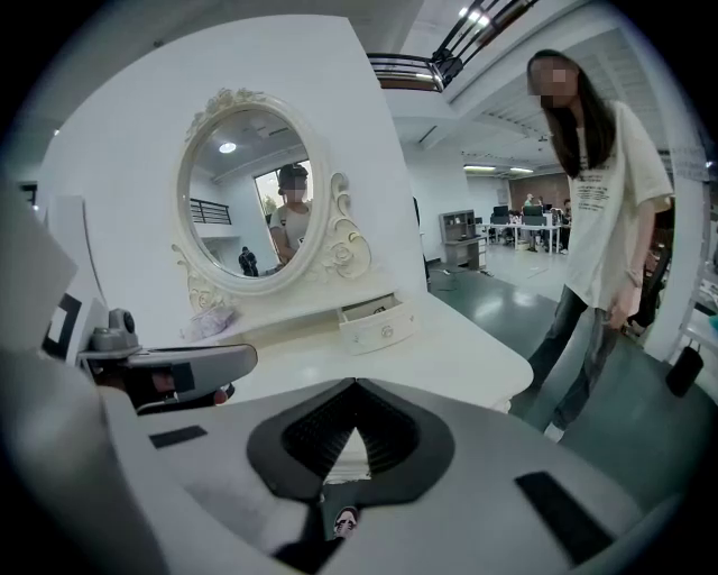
Give me the depth of pixel (502, 180). (in meters) Answer in JSON. -> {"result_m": 3.36}
How much farther off is pixel (334, 193) than pixel (468, 320)? (in meters) Answer in JSON. -> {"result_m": 0.08}
Compare pixel (490, 326) with pixel (456, 377): which one is closer to the camera? Answer in JSON. -> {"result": "pixel (456, 377)"}
What distance is pixel (342, 291) from the camera at? (in meters) Answer in JSON. -> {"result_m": 0.50}
Tell me the distance between the camera and pixel (360, 445). (in meters) Answer in JSON. -> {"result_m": 0.18}
Give me the direct distance from pixel (456, 377) to pixel (360, 445). (in meters) Answer in JSON. -> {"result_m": 0.17}
Estimate the real-world distance between pixel (502, 180) and pixel (490, 326). (in meters) Answer in JSON. -> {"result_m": 4.84}
